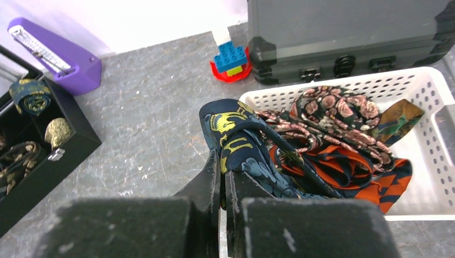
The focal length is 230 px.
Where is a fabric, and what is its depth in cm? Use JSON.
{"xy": [400, 117], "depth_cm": 34.6}
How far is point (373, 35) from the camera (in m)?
0.361
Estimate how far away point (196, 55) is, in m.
0.582
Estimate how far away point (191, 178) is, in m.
0.459
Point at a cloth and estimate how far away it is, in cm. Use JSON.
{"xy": [30, 93], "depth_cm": 54.2}
